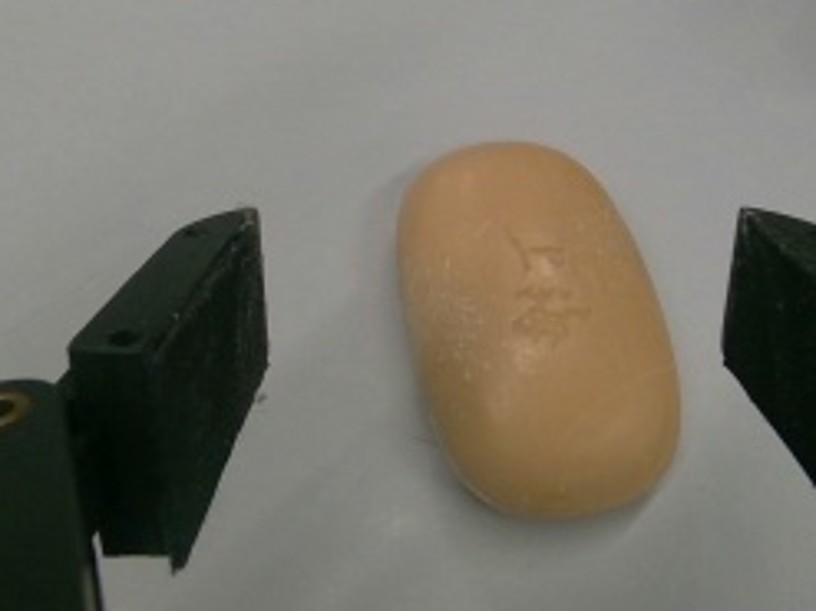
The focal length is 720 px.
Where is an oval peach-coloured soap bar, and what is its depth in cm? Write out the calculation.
Position in the image: (536, 322)
Edges: (490, 144), (583, 516)
Size in the image = sqrt((583 - 490)^2 + (516 - 144)^2) = 383 px
Real size ≈ 8.6 cm
Distance from the camera = focal length * real size / size in the image = 720 * 8.6 / 383 = 16.2 cm
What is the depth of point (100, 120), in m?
0.204
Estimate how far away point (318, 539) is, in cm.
14.8
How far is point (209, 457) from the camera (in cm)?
7.7
